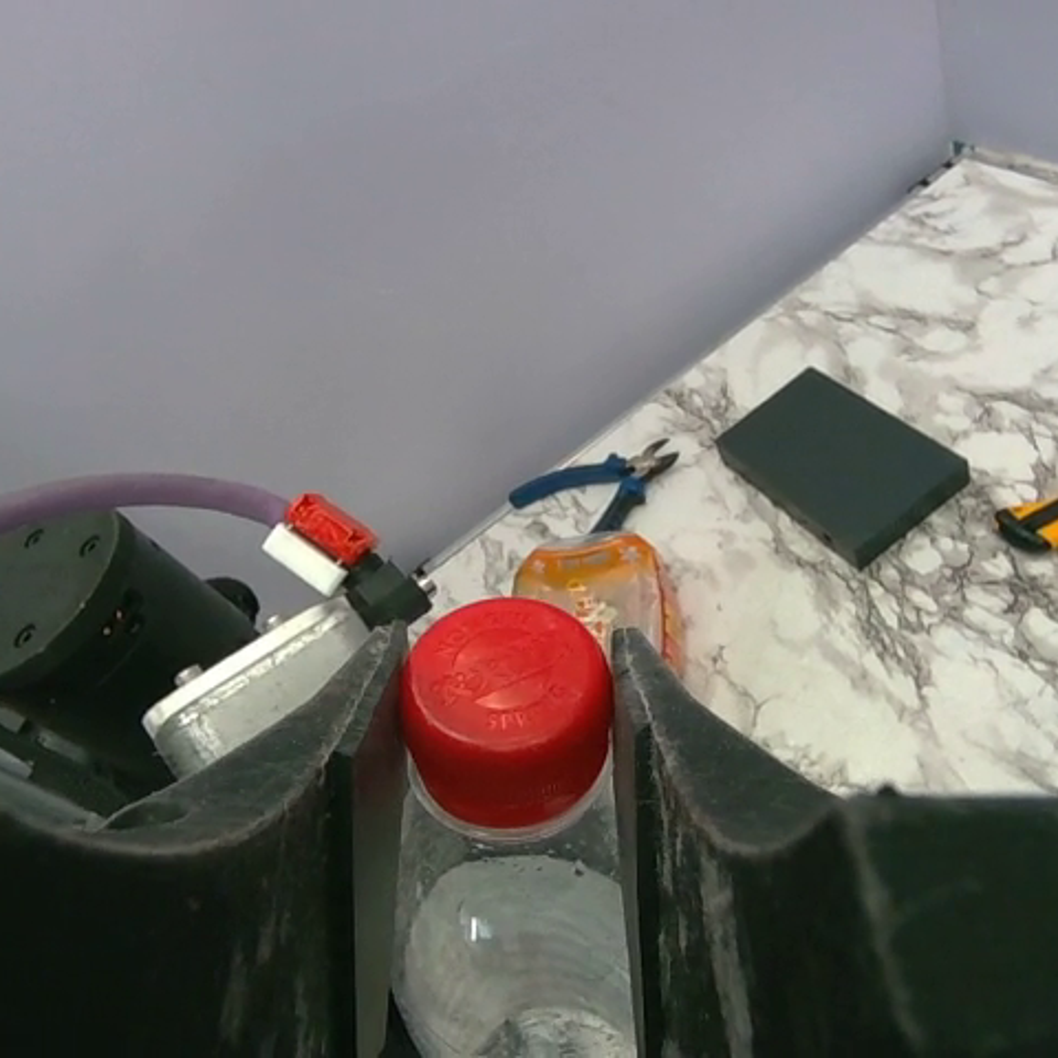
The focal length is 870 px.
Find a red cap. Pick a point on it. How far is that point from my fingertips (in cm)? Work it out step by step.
Where the fingertips would meet: at (521, 648), depth: about 14.9 cm
Red cap: at (508, 682), depth: about 12.2 cm
Forward = object depth - fingertip depth = 12.2 - 14.9 = -2.7 cm
Right of the fingertips: about -0.1 cm
Down from the fingertips: about 0.1 cm
Straight-line distance = sqrt(forward^2 + right^2 + down^2) = sqrt((-2.7)^2 + (-0.1)^2 + 0.1^2) = 2.7 cm
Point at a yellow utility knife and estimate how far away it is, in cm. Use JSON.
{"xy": [1050, 523], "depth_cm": 53.0}
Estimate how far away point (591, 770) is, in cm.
12.4
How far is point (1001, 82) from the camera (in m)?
0.75
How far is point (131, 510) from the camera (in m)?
0.66
